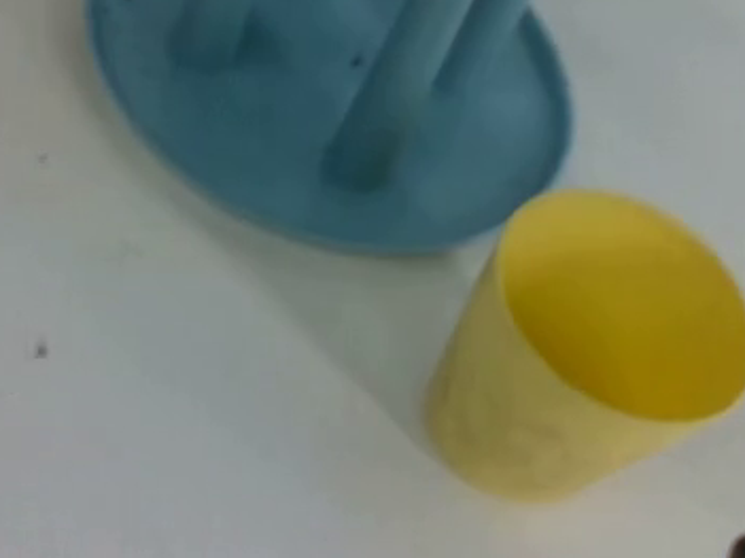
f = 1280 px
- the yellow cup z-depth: 408 mm
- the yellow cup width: 72 mm
